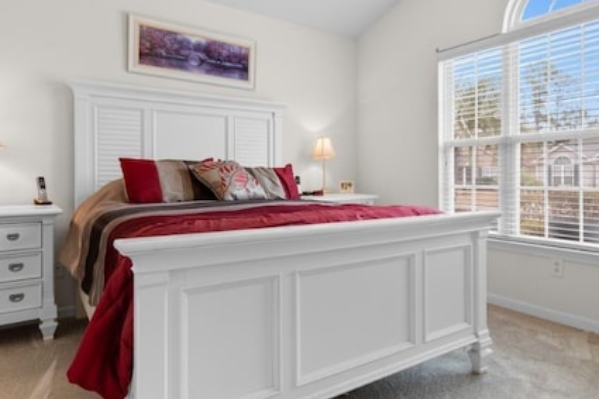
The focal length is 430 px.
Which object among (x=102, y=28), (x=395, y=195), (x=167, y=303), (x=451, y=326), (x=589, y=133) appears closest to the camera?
(x=167, y=303)

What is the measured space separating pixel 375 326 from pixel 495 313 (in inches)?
66.6

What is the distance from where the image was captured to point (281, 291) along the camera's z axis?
5.05 feet

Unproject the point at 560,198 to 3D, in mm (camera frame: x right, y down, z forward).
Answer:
(1804, -9, 2852)

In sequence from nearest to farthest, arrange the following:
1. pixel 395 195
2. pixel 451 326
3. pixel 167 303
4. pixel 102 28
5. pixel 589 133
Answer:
pixel 167 303, pixel 451 326, pixel 589 133, pixel 102 28, pixel 395 195

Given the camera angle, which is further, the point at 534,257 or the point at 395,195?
the point at 395,195

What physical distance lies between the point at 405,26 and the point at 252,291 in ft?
10.8

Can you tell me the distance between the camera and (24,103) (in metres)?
3.07

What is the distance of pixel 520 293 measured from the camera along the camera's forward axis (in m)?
3.07

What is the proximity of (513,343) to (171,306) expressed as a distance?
2069mm

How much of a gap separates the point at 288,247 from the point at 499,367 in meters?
1.43

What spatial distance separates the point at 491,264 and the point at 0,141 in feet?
11.6

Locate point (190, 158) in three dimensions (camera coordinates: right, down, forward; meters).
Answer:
(-0.87, -0.34, 3.62)

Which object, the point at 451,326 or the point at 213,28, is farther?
the point at 213,28

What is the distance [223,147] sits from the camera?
12.4ft

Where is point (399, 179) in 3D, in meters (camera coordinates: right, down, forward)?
(0.97, -0.19, 4.09)

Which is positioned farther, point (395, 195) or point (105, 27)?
point (395, 195)

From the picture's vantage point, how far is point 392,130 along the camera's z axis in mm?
4144

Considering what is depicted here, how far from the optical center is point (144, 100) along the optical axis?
3.39 metres

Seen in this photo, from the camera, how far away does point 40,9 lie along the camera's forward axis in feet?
10.1

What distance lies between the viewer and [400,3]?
3.94 metres

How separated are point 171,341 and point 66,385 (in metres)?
1.17

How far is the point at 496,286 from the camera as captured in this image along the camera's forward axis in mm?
3236
